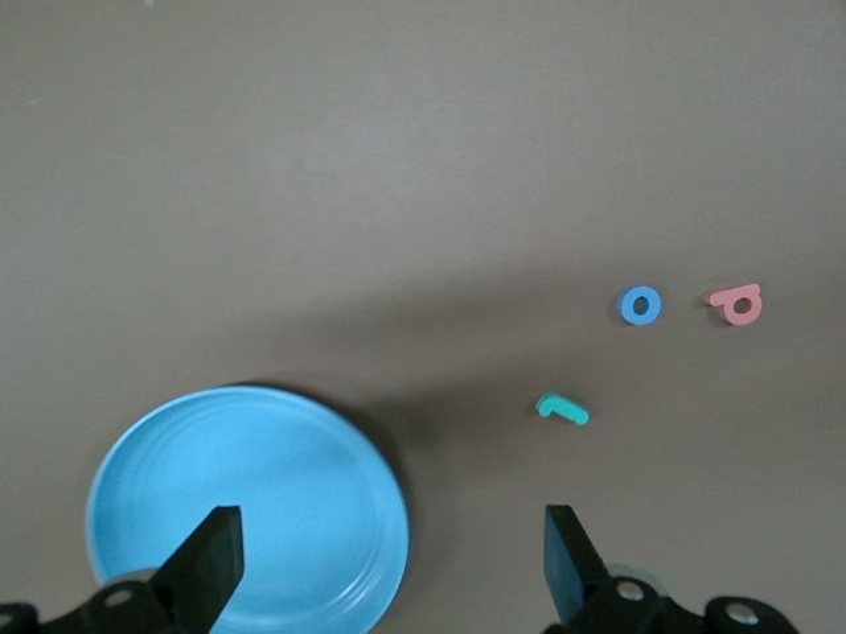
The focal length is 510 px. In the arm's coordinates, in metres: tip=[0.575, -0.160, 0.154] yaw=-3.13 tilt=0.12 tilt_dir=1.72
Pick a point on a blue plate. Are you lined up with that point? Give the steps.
Blue plate: at (315, 492)
Going straight down, the gripper lands at: (406, 368)
Gap right in the picture ≈ -0.061 m
Gap up in the picture ≈ -0.078 m
Picture right, in the arm's axes = (cos(yaw), sin(yaw)) = (cos(-3.13), sin(-3.13)) = (-1.000, -0.012)
Picture up, in the arm's axes = (-sin(yaw), cos(yaw)) = (0.012, -1.000)
Move = gap right * picture right + gap up * picture up = -0.061 * (-1.000, -0.012) + (-0.078) * (0.012, -1.000) = (0.060, 0.079) m
Target = tip + move = (0.575, -0.160) + (0.060, 0.079) = (0.635, -0.081) m
Distance to move = sqrt(0.060^2 + 0.079^2) = 0.099 m
Lined up (within 0.02 m)? 0.099 >= 0.02, so no
